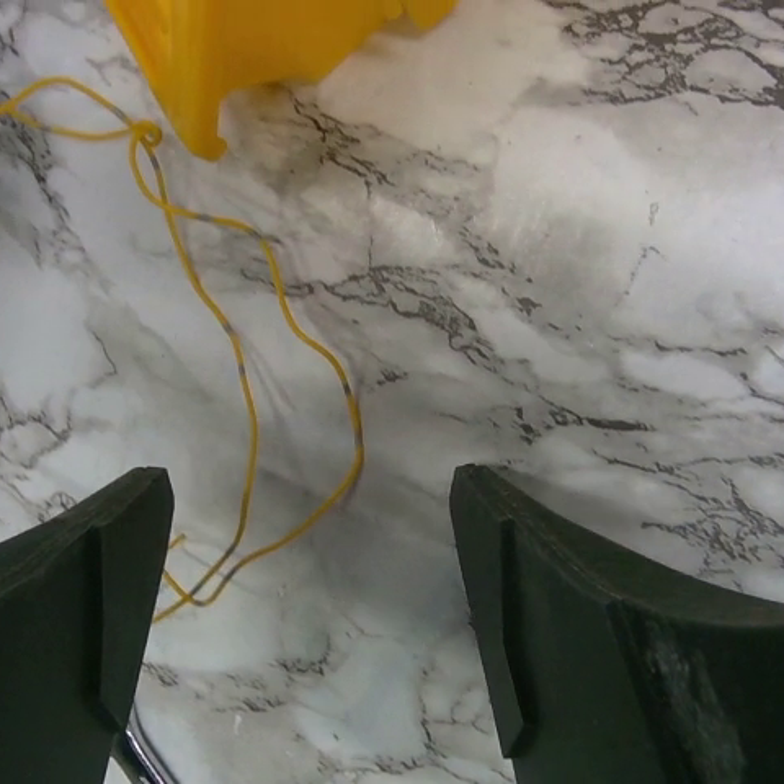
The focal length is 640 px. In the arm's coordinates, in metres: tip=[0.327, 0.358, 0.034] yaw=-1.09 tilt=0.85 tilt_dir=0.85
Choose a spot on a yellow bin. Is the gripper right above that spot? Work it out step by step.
Yellow bin: pixel (198, 49)
Going straight down, the gripper lands at: (337, 466)
Gap right in the image ≈ -0.003 m
Gap up in the image ≈ 0.081 m
Image right, in the arm's axes = (cos(yaw), sin(yaw)) = (cos(-1.09), sin(-1.09)) = (0.462, -0.887)
Image up, in the arm's axes = (-sin(yaw), cos(yaw)) = (0.887, 0.462)
Move = gap right × image right + gap up × image up = -0.003 × (0.462, -0.887) + 0.081 × (0.887, 0.462) = (0.070, 0.040) m
Goal = tip + move = (0.327, 0.358) + (0.070, 0.040) = (0.397, 0.398) m
Length of the move = √(0.070² + 0.040²) = 0.081 m
Lined up (within 0.02 m)? 0.081 ≥ 0.02, so no
